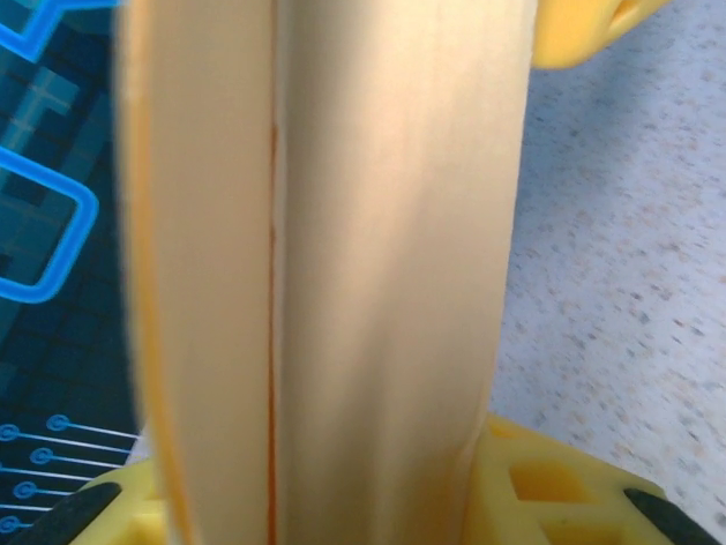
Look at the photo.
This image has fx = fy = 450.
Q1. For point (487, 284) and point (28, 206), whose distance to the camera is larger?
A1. Point (28, 206)

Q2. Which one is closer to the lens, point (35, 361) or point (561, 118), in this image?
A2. Point (561, 118)

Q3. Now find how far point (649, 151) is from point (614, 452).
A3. 133mm

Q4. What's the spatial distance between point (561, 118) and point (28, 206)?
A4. 481mm

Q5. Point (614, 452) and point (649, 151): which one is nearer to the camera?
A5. Point (614, 452)

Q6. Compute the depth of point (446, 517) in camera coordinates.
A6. 64mm

